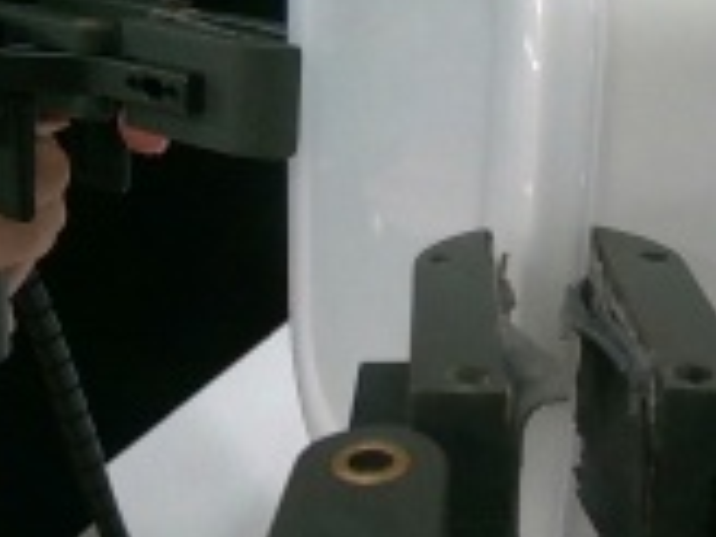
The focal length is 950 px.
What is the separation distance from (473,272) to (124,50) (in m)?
0.136

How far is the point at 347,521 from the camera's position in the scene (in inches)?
2.56

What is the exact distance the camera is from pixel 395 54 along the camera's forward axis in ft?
0.584

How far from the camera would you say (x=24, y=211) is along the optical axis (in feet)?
0.813

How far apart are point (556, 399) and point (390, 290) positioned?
0.082 meters

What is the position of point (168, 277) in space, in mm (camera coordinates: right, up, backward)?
(-232, -10, -1222)

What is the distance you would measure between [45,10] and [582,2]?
0.507ft

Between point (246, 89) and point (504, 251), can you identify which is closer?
point (504, 251)

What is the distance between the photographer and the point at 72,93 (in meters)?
0.210

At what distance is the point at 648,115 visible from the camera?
0.133 metres

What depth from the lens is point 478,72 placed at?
0.157 meters

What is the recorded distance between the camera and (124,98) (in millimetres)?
207

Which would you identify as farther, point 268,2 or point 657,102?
point 268,2

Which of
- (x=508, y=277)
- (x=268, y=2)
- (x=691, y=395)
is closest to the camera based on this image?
(x=691, y=395)

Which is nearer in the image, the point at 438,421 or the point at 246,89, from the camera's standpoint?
the point at 438,421

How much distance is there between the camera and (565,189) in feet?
0.400

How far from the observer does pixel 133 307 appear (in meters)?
1.214

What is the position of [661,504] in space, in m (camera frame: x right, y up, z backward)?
(0.025, -0.019, -0.076)

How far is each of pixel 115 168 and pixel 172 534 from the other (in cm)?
30.5

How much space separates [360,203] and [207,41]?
0.046 meters

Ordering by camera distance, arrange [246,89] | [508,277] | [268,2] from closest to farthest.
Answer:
1. [508,277]
2. [246,89]
3. [268,2]

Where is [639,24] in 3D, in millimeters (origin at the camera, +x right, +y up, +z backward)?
(40, 34, -130)

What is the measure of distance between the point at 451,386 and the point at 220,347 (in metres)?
1.241
